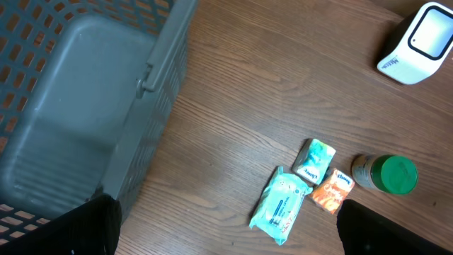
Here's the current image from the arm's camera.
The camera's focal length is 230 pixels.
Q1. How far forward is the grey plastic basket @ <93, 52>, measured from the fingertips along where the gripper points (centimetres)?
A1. 37.2

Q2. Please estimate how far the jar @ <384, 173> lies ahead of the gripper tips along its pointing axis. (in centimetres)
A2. 24.0

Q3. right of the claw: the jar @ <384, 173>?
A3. yes

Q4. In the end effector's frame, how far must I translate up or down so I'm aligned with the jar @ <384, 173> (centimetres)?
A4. down 16.3

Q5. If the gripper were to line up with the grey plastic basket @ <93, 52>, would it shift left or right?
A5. left

